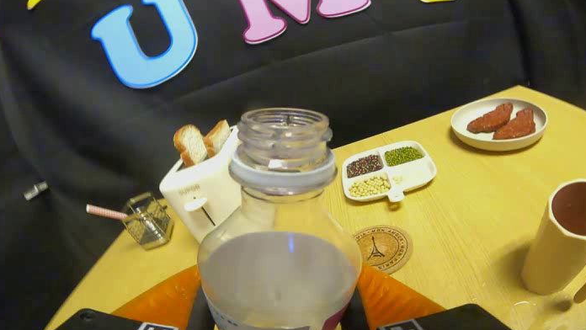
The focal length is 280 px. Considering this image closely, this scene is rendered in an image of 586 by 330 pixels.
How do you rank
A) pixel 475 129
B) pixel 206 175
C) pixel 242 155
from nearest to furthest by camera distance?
pixel 242 155 → pixel 206 175 → pixel 475 129

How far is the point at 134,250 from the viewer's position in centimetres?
48.1

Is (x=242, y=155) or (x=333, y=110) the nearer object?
(x=242, y=155)

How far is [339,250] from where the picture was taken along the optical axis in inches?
3.74

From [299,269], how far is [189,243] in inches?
17.24

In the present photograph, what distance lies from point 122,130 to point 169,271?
51.9 centimetres

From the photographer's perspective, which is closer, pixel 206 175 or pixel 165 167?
pixel 206 175

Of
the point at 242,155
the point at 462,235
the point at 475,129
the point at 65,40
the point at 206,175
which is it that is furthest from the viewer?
the point at 65,40

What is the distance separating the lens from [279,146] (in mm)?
79

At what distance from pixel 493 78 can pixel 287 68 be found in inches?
26.58

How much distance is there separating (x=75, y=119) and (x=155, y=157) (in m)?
0.32

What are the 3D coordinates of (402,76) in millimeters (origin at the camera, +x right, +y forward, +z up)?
(300, 674, 272)

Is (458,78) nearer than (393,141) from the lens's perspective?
No

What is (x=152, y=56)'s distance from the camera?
61.9 centimetres

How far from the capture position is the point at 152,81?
646mm

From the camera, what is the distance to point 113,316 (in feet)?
0.22

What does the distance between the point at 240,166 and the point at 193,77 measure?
67.2cm

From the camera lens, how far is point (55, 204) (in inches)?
28.90

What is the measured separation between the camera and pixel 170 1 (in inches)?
22.00

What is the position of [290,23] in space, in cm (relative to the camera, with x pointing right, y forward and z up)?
(-0.2, 61.0, 40.5)

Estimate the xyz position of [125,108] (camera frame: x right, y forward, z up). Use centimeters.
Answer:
(-47.6, 66.4, 17.9)

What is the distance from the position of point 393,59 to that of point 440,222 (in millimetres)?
539

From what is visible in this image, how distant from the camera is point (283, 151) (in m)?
0.08
